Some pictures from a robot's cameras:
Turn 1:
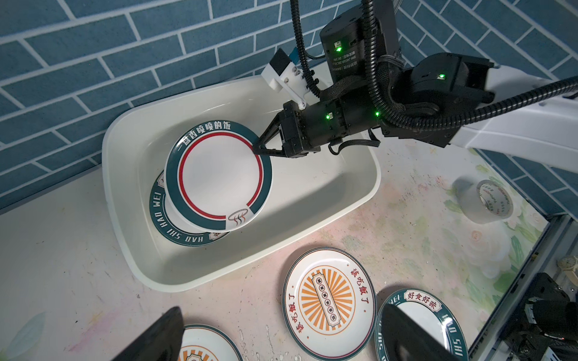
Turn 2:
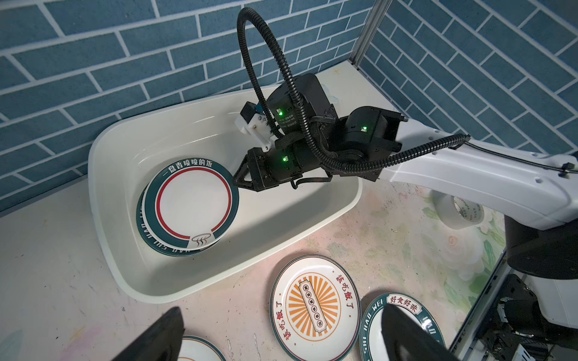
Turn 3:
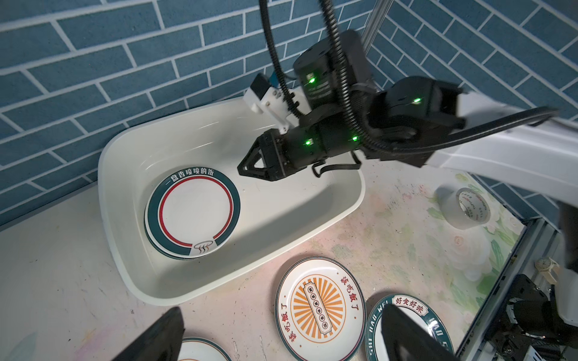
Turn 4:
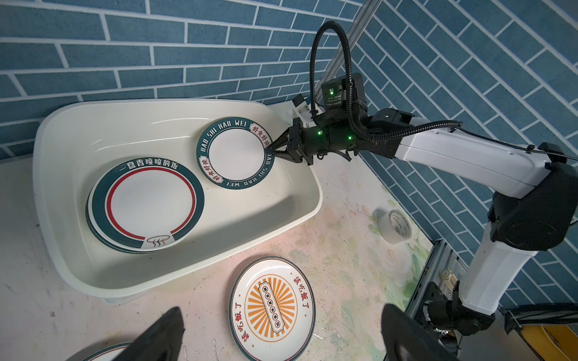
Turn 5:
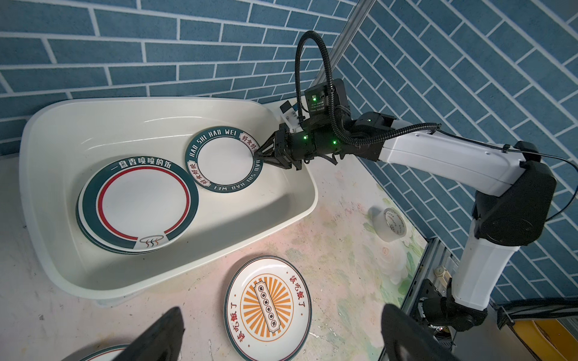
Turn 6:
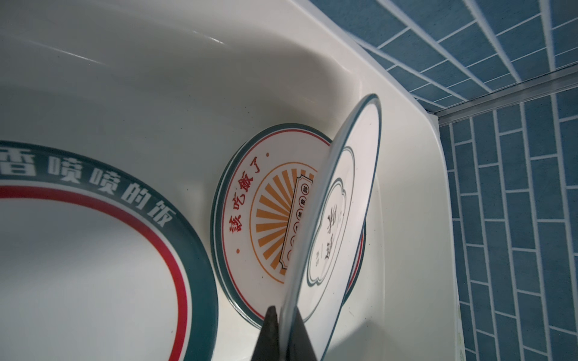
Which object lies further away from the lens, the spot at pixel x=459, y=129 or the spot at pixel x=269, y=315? spot at pixel x=459, y=129
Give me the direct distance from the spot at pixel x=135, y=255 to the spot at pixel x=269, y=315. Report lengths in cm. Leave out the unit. 8.3
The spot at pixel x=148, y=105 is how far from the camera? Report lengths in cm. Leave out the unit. 13.4
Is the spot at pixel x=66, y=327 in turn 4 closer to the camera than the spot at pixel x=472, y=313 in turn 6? Yep.
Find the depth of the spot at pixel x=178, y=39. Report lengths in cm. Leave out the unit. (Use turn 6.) 11.5
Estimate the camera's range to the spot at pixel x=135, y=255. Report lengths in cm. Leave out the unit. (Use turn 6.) 11.3
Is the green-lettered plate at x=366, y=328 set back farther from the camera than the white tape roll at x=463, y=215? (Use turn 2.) Nope.
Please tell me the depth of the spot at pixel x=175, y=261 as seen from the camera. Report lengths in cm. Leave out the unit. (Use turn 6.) 12.3
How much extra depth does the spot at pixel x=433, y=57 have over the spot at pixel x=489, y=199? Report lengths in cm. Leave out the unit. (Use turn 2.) 37.1
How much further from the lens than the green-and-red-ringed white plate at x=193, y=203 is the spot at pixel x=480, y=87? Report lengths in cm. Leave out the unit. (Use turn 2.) 12.3
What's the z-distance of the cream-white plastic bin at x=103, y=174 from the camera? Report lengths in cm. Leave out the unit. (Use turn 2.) 35.0
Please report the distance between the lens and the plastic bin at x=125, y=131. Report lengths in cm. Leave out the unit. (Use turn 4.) 40.9
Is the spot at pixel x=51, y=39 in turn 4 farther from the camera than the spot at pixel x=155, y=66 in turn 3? Nope.
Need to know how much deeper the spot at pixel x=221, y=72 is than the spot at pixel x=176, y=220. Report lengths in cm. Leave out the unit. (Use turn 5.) 12.8
